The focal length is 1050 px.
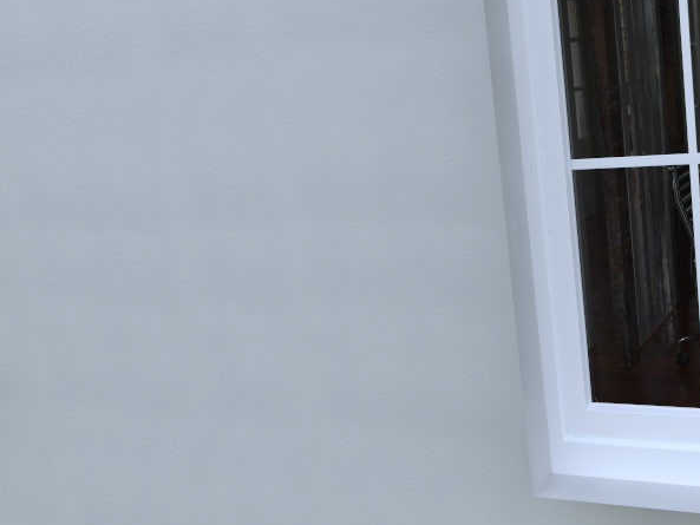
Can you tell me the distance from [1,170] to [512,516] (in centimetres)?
187

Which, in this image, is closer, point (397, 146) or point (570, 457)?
point (570, 457)

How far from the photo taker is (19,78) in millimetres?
3192

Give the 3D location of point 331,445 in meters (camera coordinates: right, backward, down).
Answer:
(-0.05, -2.92, 0.50)

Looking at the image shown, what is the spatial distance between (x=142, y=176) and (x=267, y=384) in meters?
0.69

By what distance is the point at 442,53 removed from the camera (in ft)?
8.11

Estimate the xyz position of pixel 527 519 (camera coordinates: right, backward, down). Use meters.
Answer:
(0.45, -2.65, 0.66)

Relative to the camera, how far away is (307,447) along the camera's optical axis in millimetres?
2961

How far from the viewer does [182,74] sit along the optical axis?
2.88 m

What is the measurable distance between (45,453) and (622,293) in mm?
2855

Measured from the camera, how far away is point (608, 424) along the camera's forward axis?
2341 mm

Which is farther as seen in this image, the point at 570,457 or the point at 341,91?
the point at 341,91

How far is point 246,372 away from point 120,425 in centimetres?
55

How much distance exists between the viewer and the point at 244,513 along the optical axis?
314cm

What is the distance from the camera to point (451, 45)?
2.46 meters

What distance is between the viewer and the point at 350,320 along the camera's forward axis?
9.14 feet

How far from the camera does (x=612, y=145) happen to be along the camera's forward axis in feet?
16.2

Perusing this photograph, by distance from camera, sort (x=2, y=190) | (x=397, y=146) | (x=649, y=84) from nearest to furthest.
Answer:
(x=397, y=146) < (x=2, y=190) < (x=649, y=84)

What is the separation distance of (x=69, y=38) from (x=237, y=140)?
2.07 ft

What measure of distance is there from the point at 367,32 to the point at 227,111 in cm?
49

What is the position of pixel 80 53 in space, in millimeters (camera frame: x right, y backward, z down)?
(-763, -3049, -597)

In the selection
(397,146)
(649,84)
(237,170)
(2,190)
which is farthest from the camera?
(649,84)

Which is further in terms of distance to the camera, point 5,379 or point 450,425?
point 5,379
